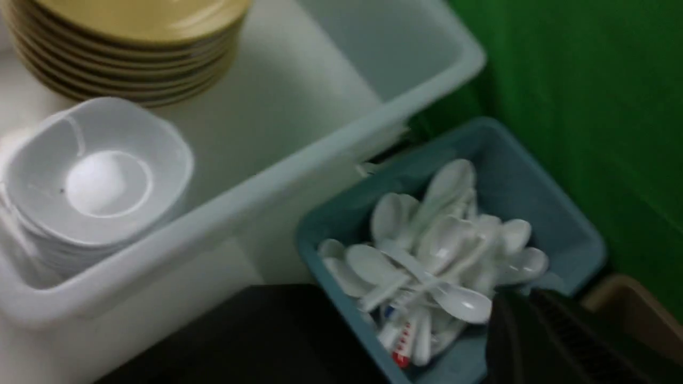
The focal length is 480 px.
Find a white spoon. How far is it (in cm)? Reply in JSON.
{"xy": [515, 230], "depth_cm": 53.8}
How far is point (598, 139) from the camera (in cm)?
48.5
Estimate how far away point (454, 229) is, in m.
0.522
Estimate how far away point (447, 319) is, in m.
0.477
